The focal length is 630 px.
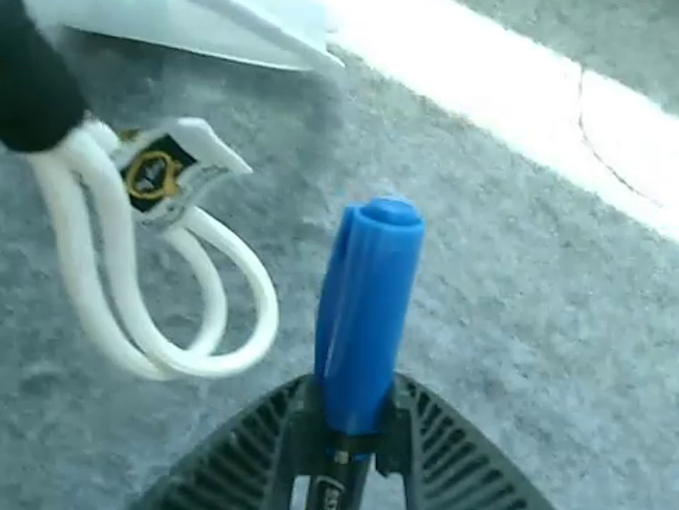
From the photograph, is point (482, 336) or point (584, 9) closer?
point (482, 336)

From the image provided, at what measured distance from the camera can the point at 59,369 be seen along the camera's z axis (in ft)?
0.765

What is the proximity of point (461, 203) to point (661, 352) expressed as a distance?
0.322 ft

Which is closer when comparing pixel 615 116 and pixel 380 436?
pixel 380 436

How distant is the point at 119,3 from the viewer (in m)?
0.279

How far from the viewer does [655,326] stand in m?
0.241

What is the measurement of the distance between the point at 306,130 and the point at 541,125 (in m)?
0.101

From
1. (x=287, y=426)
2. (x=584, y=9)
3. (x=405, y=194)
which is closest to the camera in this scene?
(x=287, y=426)

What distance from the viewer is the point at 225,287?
0.795 feet

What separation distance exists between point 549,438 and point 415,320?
0.066m

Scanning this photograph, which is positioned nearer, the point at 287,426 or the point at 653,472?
the point at 287,426

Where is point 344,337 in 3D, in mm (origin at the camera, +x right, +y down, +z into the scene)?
(1, 15, 117)

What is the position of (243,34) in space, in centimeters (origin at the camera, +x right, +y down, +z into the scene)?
(-4.0, -9.4, 27.6)

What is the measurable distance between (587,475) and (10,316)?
21.8 centimetres

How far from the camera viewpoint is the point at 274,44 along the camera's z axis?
27.5cm

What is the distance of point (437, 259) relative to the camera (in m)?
0.248

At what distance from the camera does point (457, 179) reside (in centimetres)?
25.9

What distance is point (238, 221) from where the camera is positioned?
0.251 m

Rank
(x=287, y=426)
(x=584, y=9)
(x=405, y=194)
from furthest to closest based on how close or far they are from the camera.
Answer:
1. (x=584, y=9)
2. (x=405, y=194)
3. (x=287, y=426)

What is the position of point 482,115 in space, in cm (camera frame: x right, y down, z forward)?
(6.2, -6.0, 26.9)

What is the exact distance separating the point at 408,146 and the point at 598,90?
9.0 cm

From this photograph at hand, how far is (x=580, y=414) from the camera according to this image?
0.755 feet

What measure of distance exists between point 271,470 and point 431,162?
0.606 feet
